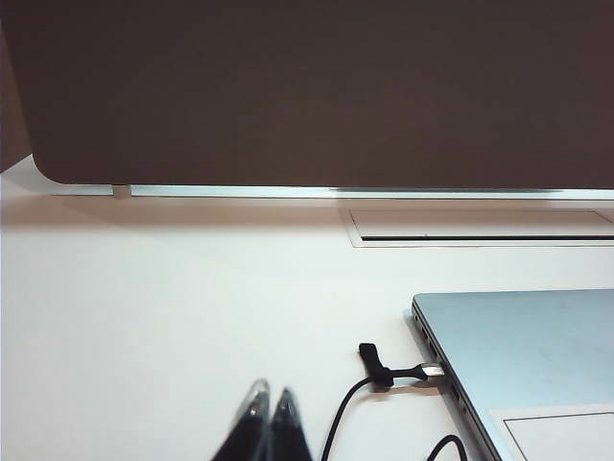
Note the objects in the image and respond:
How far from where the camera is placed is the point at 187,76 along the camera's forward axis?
528 millimetres

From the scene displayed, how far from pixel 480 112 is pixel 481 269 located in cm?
23.3

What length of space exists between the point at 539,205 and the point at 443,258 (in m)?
0.268

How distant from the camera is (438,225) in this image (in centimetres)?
58.2

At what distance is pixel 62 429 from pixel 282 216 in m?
0.360

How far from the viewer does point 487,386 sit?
29.7 centimetres

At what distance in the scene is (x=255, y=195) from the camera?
2.095 ft

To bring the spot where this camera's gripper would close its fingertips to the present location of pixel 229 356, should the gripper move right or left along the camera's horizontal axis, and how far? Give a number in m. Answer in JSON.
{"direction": "left", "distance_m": 0.057}

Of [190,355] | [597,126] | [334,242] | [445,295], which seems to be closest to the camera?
[190,355]

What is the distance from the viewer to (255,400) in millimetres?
301

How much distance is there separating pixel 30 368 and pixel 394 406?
263 mm

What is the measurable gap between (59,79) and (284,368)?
438 mm

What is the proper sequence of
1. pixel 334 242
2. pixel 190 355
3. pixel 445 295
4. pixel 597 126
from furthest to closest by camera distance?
pixel 597 126 > pixel 334 242 > pixel 445 295 > pixel 190 355

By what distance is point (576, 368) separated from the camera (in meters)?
0.318

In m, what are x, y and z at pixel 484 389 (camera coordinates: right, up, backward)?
(0.114, -0.106, -0.295)

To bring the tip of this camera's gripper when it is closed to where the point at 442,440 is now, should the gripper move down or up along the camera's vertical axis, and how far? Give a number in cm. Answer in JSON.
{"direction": "down", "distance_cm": 9.6}

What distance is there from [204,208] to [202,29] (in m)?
0.221

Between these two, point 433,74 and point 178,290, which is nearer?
point 178,290

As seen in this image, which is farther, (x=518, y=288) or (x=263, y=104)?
(x=263, y=104)

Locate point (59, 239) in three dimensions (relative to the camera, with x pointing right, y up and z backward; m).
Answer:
(-0.288, -0.009, -0.495)

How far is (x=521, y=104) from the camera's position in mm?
590

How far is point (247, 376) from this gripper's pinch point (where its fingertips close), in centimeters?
24.0

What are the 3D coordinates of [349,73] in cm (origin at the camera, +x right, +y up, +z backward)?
(4.3, 19.8, -54.6)

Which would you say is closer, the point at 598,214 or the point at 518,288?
the point at 518,288

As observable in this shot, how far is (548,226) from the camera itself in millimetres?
597

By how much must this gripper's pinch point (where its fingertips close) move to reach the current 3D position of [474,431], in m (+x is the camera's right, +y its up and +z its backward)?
(0.110, -0.089, -0.182)

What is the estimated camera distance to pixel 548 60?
56.0 centimetres
